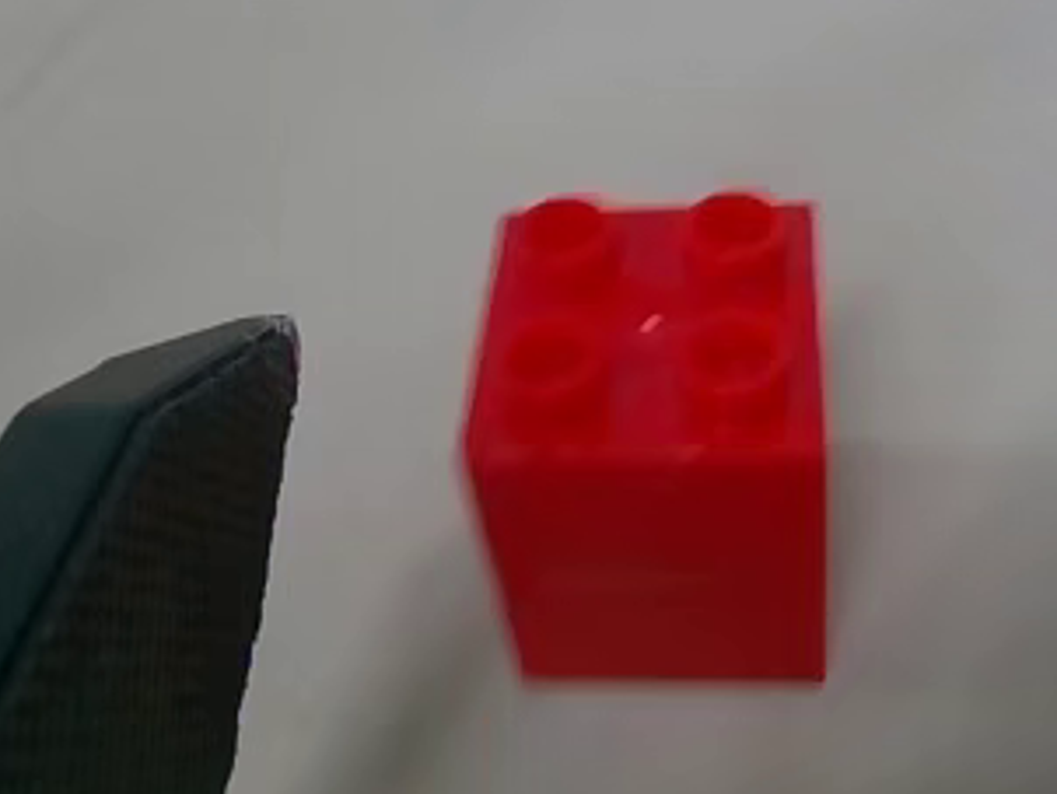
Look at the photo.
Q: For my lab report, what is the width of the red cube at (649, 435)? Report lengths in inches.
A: 1.1 in
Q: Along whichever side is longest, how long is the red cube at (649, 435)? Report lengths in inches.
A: 1.7 in
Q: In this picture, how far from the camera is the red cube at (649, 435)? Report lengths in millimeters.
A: 110 mm
